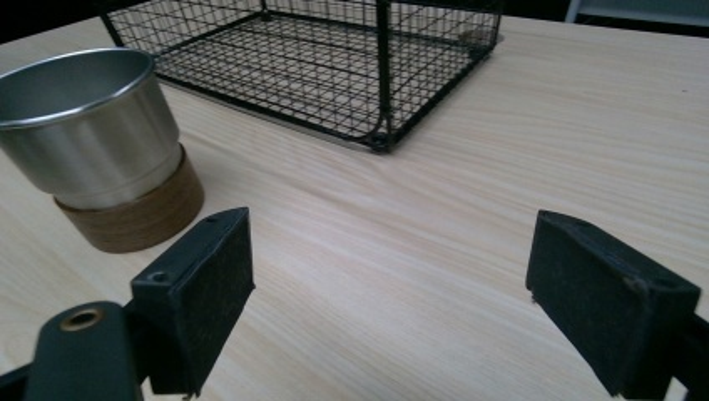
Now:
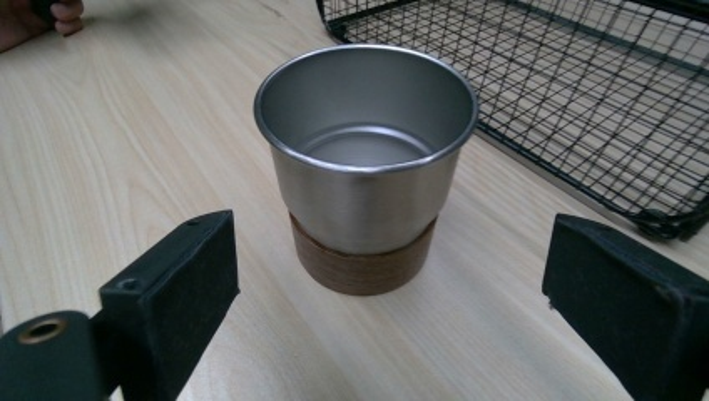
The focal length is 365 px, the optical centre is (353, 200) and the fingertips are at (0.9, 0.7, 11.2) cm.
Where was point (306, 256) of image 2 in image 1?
[80, 229]
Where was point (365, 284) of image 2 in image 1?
[134, 236]
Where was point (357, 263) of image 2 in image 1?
[109, 215]
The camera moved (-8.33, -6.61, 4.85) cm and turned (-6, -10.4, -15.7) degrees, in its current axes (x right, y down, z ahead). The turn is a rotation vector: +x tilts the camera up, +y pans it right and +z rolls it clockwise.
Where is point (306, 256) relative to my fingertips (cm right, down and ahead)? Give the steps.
Match in image 1: (80, 229)
Lens distortion: small
With the camera's turn undone = (80, 229) rotated by (6, 10.4, 15.7) degrees = (177, 131)
Shift in x = 177 - 306 = -129 px
Pixels from centre = 177 - 353 = -176 px
Depth = (focal length × move right - pixels from centre × move ahead) / shift = (365 × (-8.33) - (-176) × 4.85) / (-129) = (-3040.45 - (-853.6)) / (-129) = -2186.85 / (-129) = 17.0 cm
Right of the camera = (x - centre x) × depth / focal length = (306 - 353) × 17.0 / 365 = -2.2 cm
Down from the camera = (y - centre y) × depth / focal length = (256 - 200) × 17.0 / 365 = 2.6 cm
From the fingertips = (right, down, depth) - fingertips = (-2.2, 2.6, 17.0) - (0.9, 0.7, 11.2) = (-3.1, 1.9, 5.8) cm
Would the fingertips close on that exact spot? no
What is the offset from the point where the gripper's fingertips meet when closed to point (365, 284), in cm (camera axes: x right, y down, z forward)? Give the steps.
Match in image 1: (134, 236)
Lens distortion: small
With the camera's turn undone = (134, 236) rotated by (6, 10.4, 15.7) degrees = (218, 150)
Shift in x = 218 - 365 = -147 px
Pixels from centre = 218 - 353 = -135 px
Depth = (focal length × move right - pixels from centre × move ahead) / shift = (365 × (-8.33) - (-135) × 4.85) / (-147) = (-3040.45 - (-654.75)) / (-147) = -2385.7 / (-147) = 16.2 cm
Right of the camera = (x - centre x) × depth / focal length = (365 - 353) × 16.2 / 365 = 0.5 cm
Down from the camera = (y - centre y) × depth / focal length = (284 - 200) × 16.2 / 365 = 3.7 cm
From the fingertips = (right, down, depth) - fingertips = (0.5, 3.7, 16.2) - (0.9, 0.7, 11.2) = (-0.4, 3.0, 5.0) cm
Would the fingertips close on that exact spot? no
